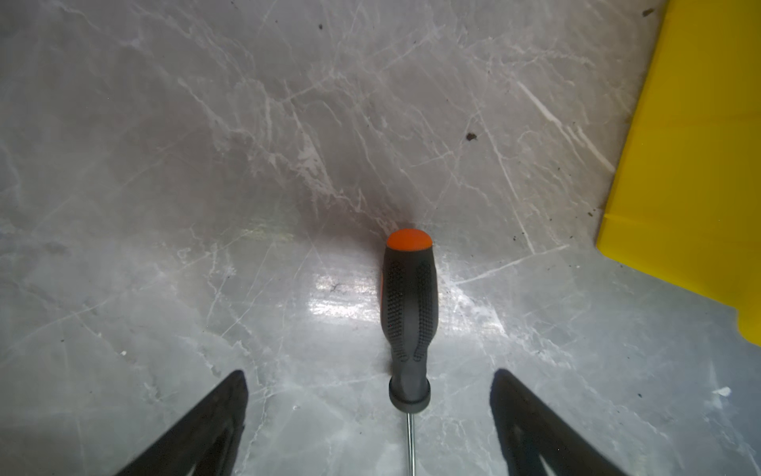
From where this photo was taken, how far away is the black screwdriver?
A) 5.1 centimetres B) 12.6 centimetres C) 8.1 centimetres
B
